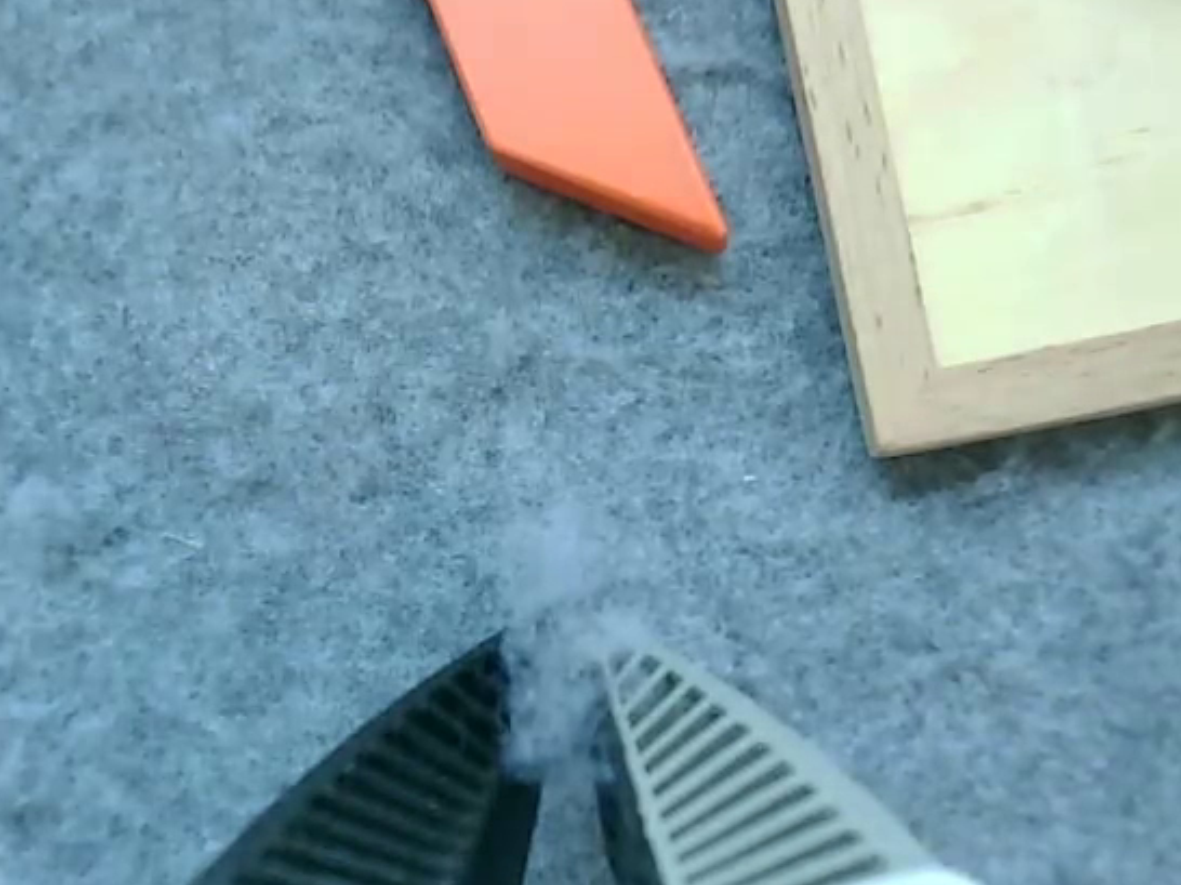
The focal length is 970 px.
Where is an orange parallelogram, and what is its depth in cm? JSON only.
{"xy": [567, 89], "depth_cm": 12.8}
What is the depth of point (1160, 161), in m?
0.126
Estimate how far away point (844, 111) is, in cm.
12.4
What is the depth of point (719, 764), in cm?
9.6
